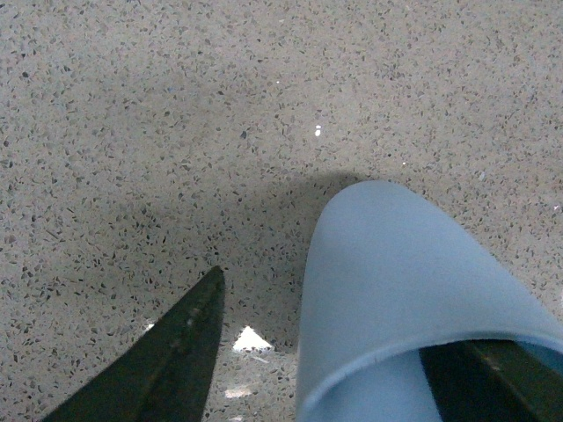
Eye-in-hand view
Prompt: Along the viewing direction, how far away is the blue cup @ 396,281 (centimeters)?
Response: The camera is 8.1cm from the blue cup @ 396,281.

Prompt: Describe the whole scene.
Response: A smooth light blue object shaped like a cup rests on a grey, speckled surface, with its open rim towards the lower right. Dark, blurry shapes that look like gripper fingers reach in from the bottom, one of them behind the blue rim. A few small bright spots show on the surface.

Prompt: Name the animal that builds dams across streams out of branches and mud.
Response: The beaver builds dams out of branches and mud.

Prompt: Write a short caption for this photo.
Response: A close-up of a pale blue cup-shaped object beside dark gripper fingers on a speckled surface.

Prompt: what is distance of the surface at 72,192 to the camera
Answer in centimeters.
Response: About 16.4cm from the camera.

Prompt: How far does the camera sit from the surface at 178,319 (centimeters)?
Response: About 7.5cm from the camera.

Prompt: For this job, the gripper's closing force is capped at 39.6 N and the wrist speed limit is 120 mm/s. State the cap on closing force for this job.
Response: The closing force is capped at 39.6 N.

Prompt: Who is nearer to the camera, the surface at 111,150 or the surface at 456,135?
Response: Pretty sure it's the surface at 111,150.

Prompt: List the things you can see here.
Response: A light blue cup-like object, dark blurry gripper fingers, and a speckled grey surface with some bright spots.

